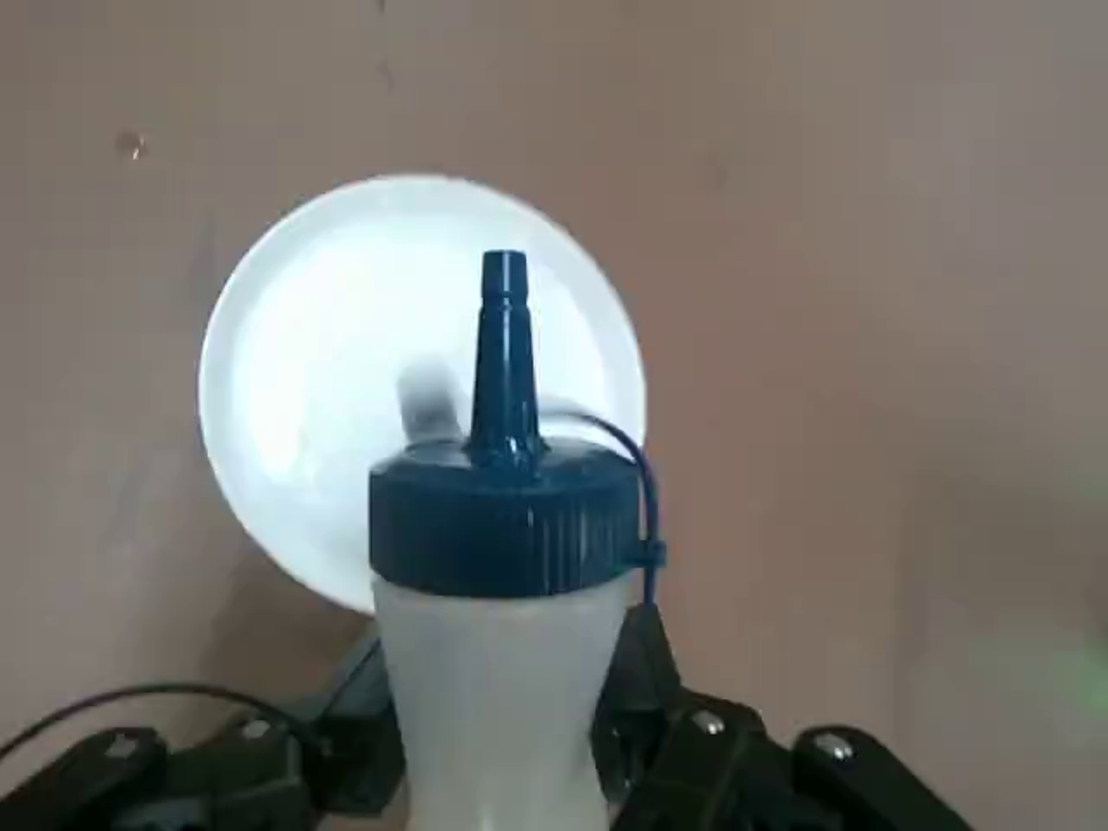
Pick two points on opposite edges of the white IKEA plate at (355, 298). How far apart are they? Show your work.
True size ≈ 18.0 cm
Edges: (219, 483), (584, 251)
Size in the image = √((584 − 219)² + (483 − 251)²) = 432 px
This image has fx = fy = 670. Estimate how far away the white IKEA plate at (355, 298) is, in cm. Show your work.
Depth = focal length × true size ÷ size in the image = 670 × 18.0 ÷ 432 = 27.9 cm
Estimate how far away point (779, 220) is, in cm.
38.5
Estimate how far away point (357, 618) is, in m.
0.270
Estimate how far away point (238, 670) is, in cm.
25.1
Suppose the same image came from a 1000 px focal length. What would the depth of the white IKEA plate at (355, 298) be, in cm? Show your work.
Depth = focal length × true size ÷ size in the image = 1000 × 18.0 ÷ 432 = 41.7 cm
